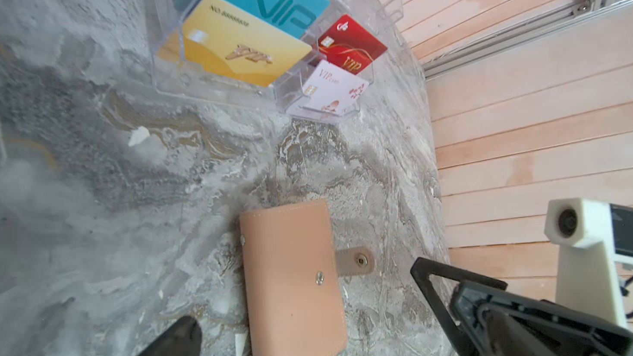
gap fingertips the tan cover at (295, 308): 105mm
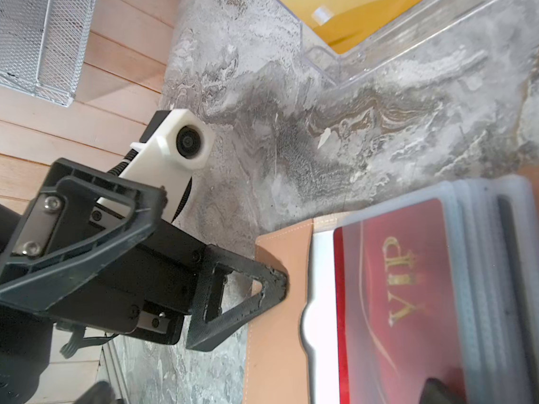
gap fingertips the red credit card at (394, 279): 58mm
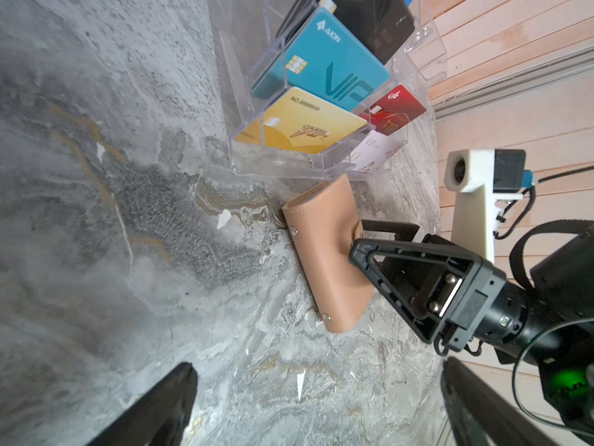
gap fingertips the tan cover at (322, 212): 108mm
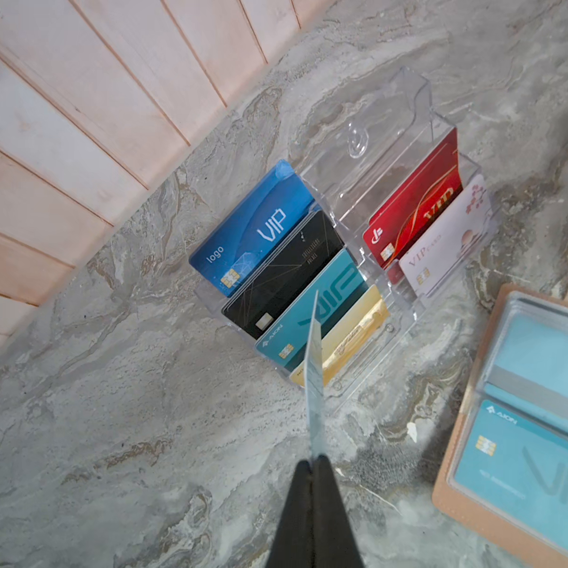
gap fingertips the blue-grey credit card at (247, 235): 148mm
